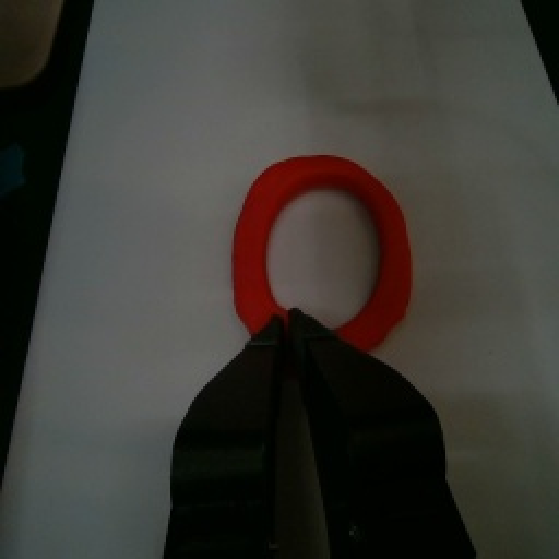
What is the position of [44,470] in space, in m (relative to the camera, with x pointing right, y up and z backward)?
(-0.095, -0.058, -0.137)

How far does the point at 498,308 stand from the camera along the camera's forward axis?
150mm

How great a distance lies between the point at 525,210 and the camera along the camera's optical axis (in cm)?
16.1

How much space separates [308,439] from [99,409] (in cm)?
8.8

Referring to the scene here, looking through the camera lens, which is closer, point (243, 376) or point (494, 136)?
point (243, 376)

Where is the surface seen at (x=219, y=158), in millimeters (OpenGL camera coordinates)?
(-30, 46, -171)

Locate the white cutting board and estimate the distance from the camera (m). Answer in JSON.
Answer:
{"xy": [132, 263], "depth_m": 0.158}

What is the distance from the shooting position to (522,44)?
0.186 metres

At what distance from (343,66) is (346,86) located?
0.40 inches

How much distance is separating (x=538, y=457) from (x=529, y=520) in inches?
0.73

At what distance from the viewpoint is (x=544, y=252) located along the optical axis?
15.6 centimetres

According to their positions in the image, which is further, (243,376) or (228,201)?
(228,201)

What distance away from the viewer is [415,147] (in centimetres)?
17.0

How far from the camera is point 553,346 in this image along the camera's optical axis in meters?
0.146

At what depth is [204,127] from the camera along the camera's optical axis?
0.176 metres

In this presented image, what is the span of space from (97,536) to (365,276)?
0.440 feet

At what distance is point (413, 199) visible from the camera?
16.3cm
